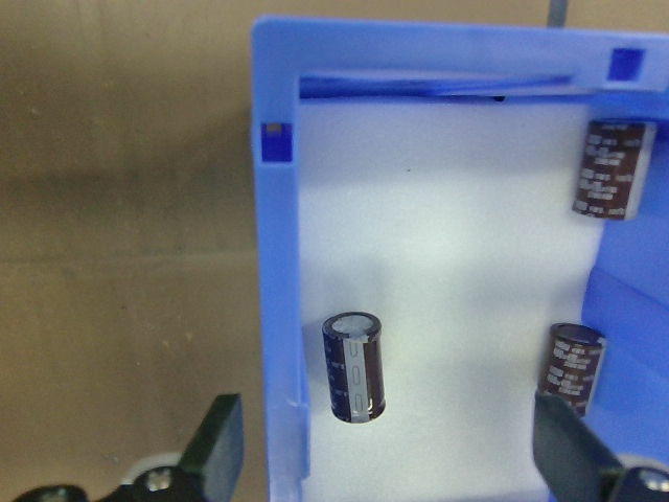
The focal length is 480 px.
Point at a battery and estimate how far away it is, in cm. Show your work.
Position in the image: (351, 334)
Edges: (350, 312), (356, 422)
Size in pixels = sqrt((356 - 350)^2 + (422 - 312)^2) = 110 px
True size ≈ 5.9 cm
Distance from the camera = focal length * true size / size in pixels = 480 * 5.9 / 110 = 25.7 cm
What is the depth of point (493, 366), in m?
0.299
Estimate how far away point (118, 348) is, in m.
0.267
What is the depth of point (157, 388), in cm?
27.6
